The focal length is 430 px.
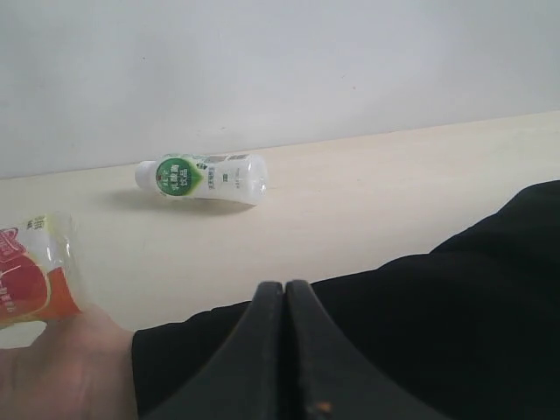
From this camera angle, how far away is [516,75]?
63.3 cm

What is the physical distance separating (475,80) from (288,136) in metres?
0.289

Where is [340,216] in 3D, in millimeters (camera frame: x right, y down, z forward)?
(73, 27, 504)

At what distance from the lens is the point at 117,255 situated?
1.623 ft

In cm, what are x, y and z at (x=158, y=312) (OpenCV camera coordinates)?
(-11.2, 11.2, 40.6)

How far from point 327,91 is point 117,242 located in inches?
14.39

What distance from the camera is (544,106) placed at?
0.663m

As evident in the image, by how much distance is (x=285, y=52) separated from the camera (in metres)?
0.615

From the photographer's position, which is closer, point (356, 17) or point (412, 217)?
point (412, 217)

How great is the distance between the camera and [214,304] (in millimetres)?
405

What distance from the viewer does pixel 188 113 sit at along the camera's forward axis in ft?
2.201

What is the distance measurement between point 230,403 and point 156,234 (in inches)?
18.95

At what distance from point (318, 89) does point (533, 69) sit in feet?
1.014

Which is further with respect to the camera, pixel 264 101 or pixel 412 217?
pixel 264 101

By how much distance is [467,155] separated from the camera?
1.936 feet

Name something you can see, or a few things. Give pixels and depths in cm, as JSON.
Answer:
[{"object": "green label", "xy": [177, 177], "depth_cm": 51.6}]

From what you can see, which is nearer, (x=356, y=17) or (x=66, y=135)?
(x=356, y=17)

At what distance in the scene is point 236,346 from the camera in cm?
8.2
